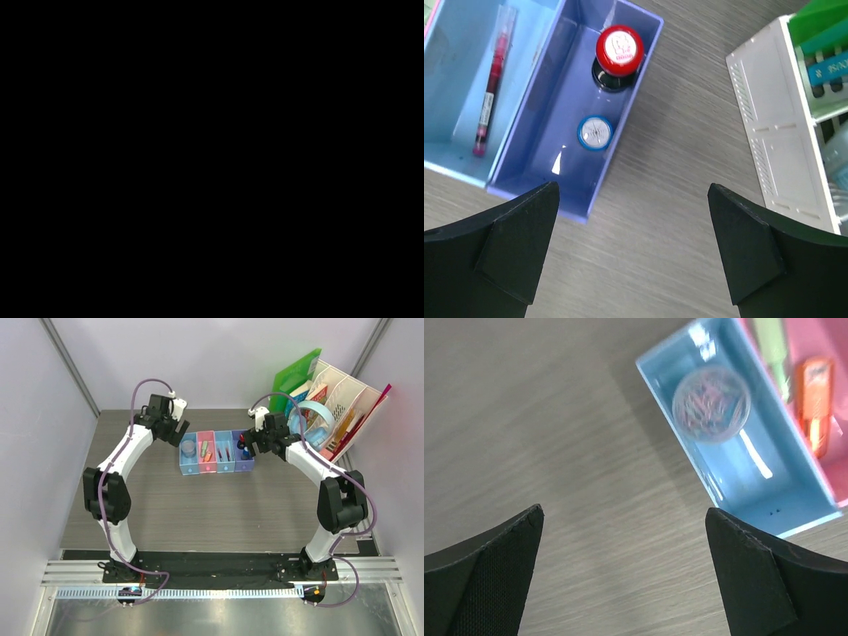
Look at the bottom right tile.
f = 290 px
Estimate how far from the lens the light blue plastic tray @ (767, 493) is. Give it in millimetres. 276 mm
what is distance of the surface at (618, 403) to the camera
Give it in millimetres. 293 mm
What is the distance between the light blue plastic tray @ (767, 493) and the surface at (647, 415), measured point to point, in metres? 0.141 m
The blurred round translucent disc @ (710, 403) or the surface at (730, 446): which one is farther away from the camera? The surface at (730, 446)
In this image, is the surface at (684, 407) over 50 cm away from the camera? No
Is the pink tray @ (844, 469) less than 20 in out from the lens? Yes
